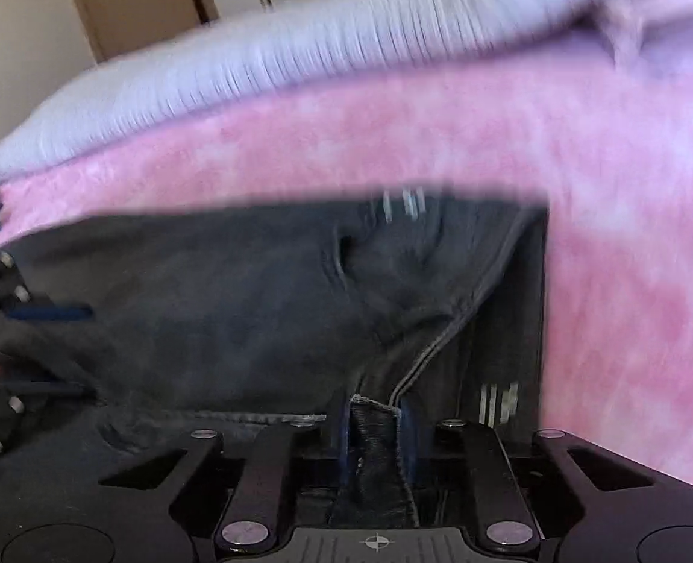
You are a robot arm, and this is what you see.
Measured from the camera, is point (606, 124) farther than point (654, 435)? Yes.
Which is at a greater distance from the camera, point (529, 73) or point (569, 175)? Point (529, 73).
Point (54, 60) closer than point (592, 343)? No.
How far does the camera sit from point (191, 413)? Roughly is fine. 199 mm.
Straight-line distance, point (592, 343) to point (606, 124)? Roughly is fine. 285 mm.
